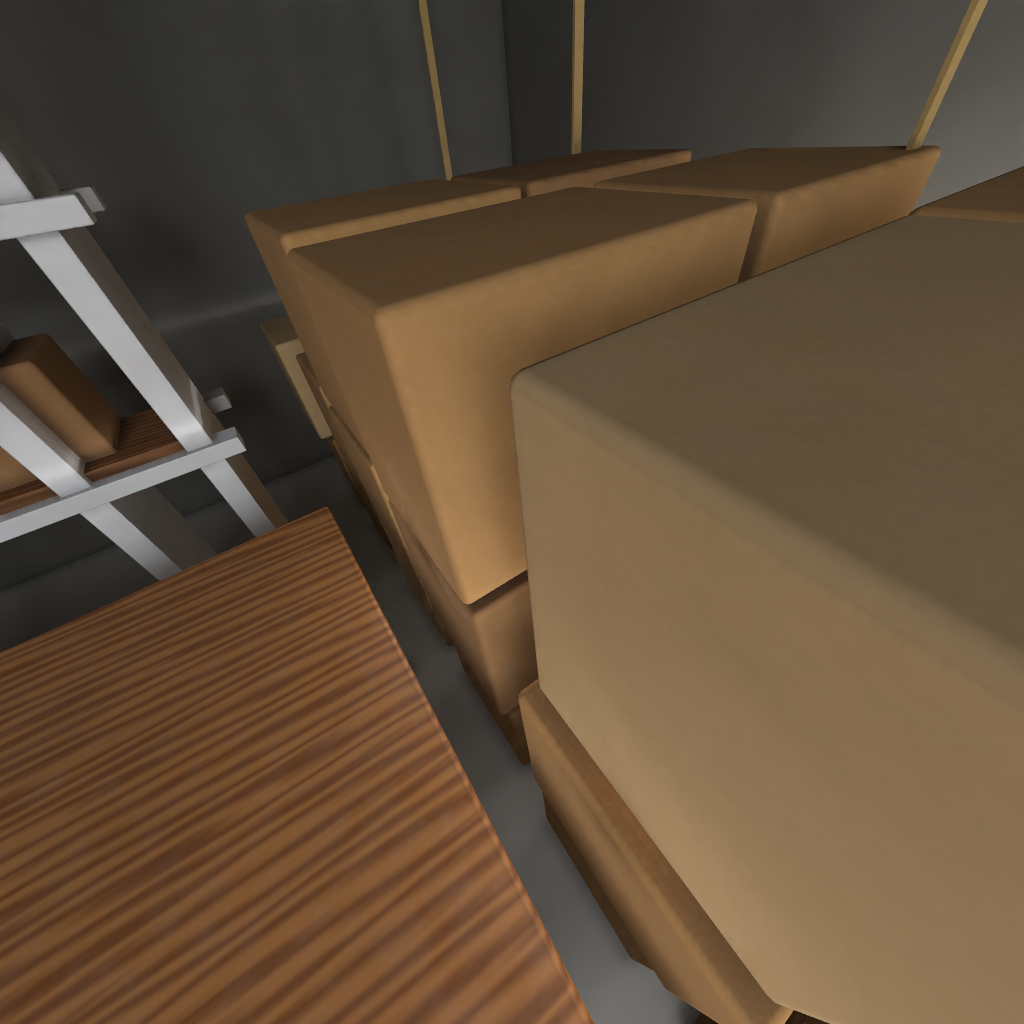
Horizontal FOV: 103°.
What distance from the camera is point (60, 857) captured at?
56.0cm

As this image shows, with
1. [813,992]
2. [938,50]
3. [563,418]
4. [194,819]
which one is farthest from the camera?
[938,50]

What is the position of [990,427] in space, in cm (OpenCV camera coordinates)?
(18.6, -3.3, 15.8)

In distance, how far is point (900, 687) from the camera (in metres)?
0.117

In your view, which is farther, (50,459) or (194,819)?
(50,459)

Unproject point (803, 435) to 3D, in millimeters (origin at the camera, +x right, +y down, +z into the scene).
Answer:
(118, -31, 165)

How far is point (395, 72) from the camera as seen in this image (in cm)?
178.6

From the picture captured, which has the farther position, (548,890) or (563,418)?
(548,890)

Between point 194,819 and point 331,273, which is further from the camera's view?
point 194,819

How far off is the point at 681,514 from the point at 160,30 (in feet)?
7.992

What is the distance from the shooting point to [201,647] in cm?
77.6

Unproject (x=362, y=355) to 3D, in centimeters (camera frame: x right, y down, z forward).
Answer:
(-15.7, -16.5, 42.7)

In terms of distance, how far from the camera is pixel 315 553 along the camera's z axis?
0.924m

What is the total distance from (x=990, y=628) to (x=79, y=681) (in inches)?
45.57

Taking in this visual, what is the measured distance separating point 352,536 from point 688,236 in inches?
76.67

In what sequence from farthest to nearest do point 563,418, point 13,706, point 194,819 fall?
point 13,706
point 194,819
point 563,418

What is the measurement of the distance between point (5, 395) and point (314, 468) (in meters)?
1.588

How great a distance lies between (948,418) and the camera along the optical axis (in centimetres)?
16.4

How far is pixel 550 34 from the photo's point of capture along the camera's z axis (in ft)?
5.682

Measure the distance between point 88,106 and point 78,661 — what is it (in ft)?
6.257

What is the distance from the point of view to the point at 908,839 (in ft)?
0.458

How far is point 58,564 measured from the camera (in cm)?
208.6

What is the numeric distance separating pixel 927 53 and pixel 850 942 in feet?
5.680
